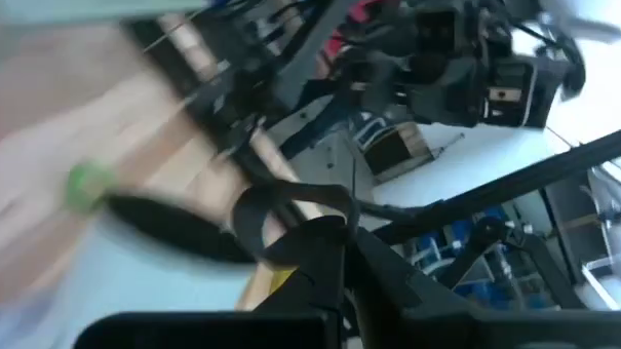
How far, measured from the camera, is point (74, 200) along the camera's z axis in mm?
334

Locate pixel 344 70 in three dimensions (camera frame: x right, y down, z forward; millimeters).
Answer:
(38, -117, 375)

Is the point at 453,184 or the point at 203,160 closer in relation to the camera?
the point at 203,160

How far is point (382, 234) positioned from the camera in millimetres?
657

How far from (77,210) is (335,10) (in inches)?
17.54

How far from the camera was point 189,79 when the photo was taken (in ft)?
1.88

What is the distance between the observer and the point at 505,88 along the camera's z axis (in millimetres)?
292

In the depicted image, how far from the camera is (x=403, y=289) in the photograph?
63mm

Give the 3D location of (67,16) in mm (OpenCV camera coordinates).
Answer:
(-183, -118, 253)

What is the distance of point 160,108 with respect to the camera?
1.659ft

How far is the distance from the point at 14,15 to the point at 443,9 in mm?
337

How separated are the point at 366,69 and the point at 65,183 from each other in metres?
0.33

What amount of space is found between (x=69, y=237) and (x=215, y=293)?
8.25 inches

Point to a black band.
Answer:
[285,212]

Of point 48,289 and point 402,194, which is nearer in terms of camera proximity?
point 48,289

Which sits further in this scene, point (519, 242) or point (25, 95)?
point (519, 242)

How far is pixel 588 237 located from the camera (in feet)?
13.47

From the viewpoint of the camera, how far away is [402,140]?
480.1 cm
